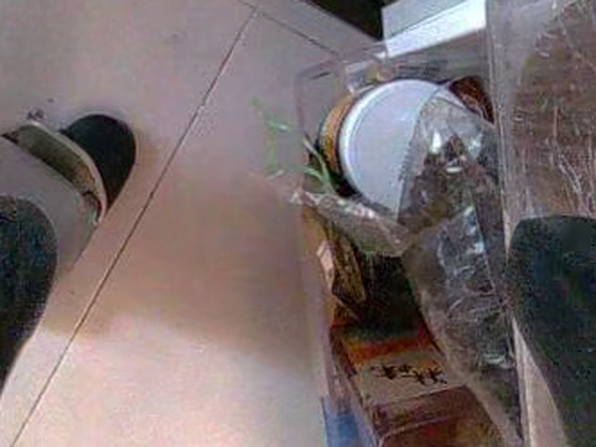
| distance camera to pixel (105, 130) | 0.603m |
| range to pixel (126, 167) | 0.619m |
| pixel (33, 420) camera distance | 0.659m |
